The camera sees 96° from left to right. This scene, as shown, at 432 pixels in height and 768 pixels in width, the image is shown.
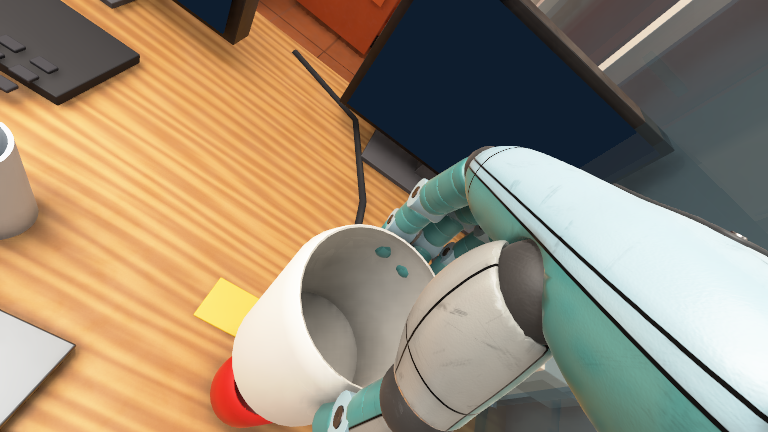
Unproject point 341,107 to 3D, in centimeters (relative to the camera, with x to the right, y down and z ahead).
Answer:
(-9.7, -24.8, 80.0)

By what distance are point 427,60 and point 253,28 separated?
0.422 meters

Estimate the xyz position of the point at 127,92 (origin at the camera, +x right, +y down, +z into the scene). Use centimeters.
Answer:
(-39.6, -19.1, 54.0)

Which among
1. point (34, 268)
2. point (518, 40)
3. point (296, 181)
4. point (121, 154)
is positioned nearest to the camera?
point (34, 268)

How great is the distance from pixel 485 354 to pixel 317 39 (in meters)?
2.424

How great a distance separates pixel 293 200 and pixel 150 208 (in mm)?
209

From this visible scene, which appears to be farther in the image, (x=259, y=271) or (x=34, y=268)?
(x=259, y=271)

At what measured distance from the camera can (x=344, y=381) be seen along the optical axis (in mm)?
147

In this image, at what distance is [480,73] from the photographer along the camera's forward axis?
23.51 inches

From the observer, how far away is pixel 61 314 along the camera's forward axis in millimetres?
377

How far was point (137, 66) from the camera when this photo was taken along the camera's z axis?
57.0cm

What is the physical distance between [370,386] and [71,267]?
44.7 centimetres

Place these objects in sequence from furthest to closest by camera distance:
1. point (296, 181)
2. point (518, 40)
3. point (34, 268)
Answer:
point (296, 181) → point (518, 40) → point (34, 268)

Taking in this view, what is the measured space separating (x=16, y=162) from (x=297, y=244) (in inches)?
13.06

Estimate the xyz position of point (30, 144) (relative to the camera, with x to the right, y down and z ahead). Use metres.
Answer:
(-0.442, -0.089, 0.437)

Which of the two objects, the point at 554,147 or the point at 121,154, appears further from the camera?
the point at 554,147

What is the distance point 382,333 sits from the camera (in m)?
0.253

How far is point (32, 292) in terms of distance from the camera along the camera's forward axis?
0.373 meters

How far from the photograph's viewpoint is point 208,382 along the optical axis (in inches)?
16.47

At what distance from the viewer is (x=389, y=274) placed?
236mm

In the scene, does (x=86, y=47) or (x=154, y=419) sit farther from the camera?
(x=86, y=47)

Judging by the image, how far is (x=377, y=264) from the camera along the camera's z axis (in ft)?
0.772

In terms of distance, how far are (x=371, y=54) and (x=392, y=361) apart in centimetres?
56.9
